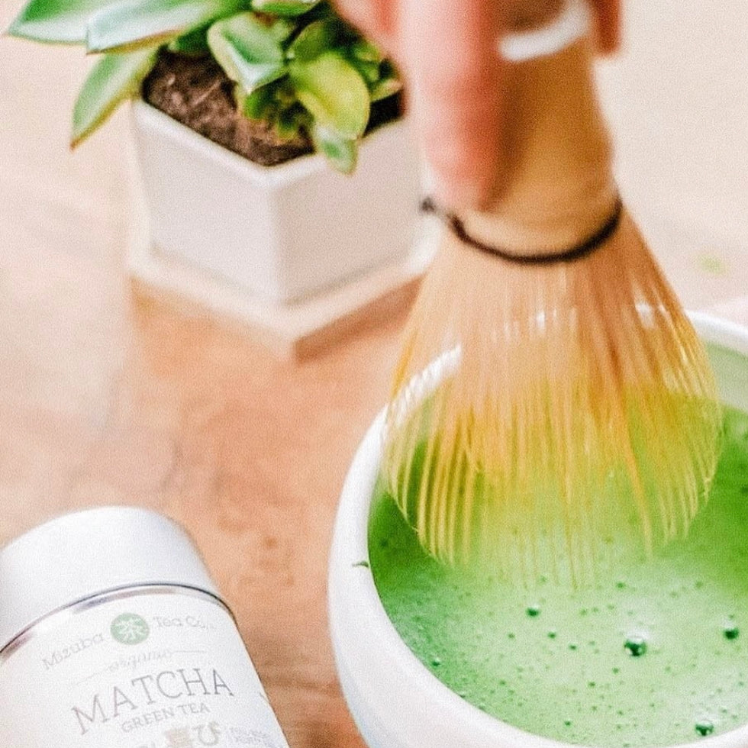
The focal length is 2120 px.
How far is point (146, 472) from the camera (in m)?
0.599
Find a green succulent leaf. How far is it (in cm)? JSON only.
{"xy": [108, 89], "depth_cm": 58.2}
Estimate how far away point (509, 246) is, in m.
0.412
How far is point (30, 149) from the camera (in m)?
0.675
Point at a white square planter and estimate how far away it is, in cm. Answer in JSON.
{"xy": [274, 208], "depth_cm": 59.1}
